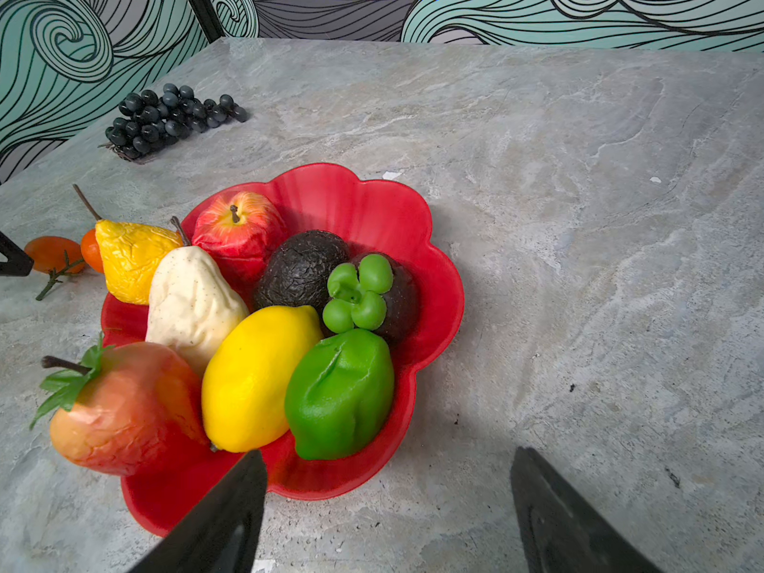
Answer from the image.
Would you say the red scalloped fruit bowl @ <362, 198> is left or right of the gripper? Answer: left
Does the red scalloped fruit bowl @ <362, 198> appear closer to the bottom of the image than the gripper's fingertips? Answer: no
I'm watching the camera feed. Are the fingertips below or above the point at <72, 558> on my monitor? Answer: above
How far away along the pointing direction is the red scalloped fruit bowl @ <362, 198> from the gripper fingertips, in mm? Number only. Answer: 211
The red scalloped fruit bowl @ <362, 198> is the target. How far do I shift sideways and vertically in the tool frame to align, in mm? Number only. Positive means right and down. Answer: (-18, -24)
